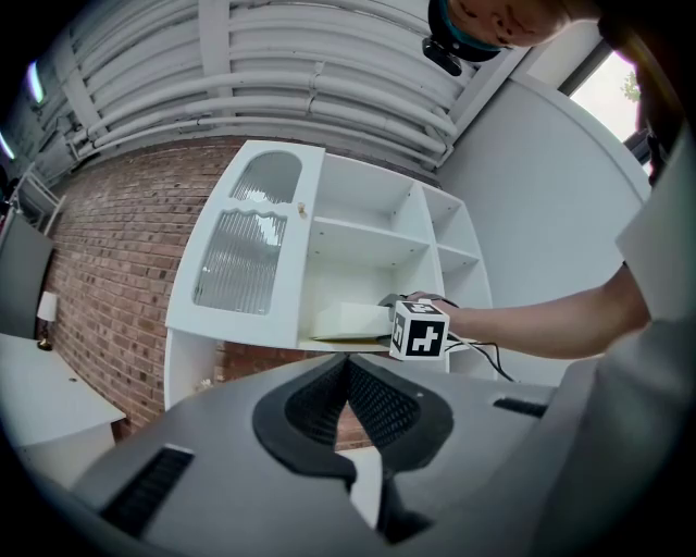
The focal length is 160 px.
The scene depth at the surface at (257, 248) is 34.8 cm.
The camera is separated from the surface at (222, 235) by 33.4 cm.
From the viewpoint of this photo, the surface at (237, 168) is 39.3 cm away.
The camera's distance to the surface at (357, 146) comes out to 110.5 cm.
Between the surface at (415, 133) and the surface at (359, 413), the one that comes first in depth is the surface at (359, 413).
